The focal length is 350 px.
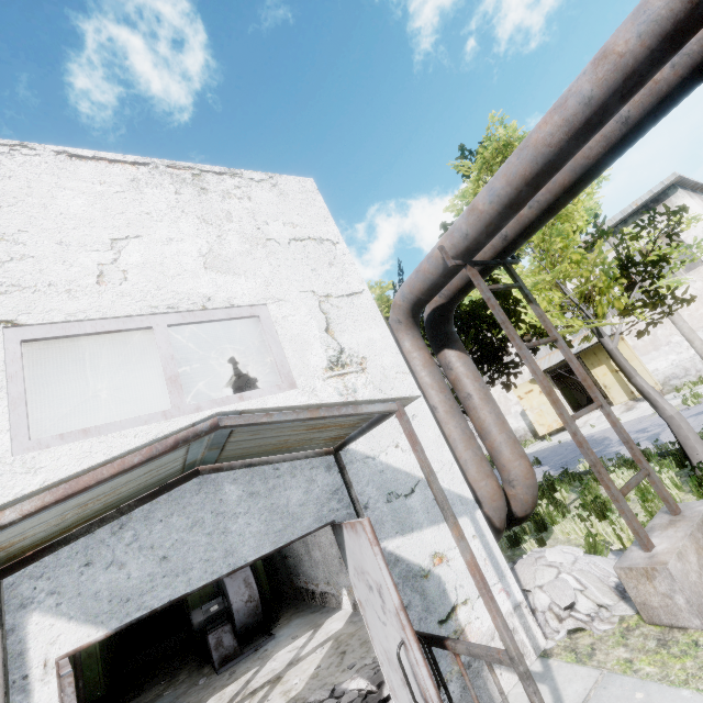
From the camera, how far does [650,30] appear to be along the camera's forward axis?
10.3ft

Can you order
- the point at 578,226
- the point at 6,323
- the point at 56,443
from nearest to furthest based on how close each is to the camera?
the point at 56,443 < the point at 6,323 < the point at 578,226

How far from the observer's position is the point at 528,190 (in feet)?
14.3

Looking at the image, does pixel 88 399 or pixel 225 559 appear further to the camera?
pixel 88 399

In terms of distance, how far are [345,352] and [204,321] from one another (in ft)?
6.30

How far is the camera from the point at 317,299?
536cm

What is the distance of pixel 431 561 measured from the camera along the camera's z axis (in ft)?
13.4

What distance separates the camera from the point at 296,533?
3.64m

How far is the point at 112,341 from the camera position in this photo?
23.6ft

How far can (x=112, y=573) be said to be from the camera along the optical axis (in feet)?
9.52

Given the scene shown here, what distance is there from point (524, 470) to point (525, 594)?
6.10 feet

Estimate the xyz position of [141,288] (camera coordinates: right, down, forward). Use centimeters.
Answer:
(-253, -76, 423)

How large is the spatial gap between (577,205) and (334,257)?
19.2 ft

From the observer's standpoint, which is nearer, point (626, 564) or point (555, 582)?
point (626, 564)

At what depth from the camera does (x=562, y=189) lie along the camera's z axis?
4.81 metres

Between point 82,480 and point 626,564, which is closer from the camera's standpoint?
point 82,480

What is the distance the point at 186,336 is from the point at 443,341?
5.75 meters

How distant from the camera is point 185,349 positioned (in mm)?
8609

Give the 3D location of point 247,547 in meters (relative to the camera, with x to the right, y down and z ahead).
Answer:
(-1.00, 1.89, 3.39)

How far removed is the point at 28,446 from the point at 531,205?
6.54 metres

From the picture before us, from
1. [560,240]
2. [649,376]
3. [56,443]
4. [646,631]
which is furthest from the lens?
[649,376]

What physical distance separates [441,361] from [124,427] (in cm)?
542

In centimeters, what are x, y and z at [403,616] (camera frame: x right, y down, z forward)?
(39, 196, 260)
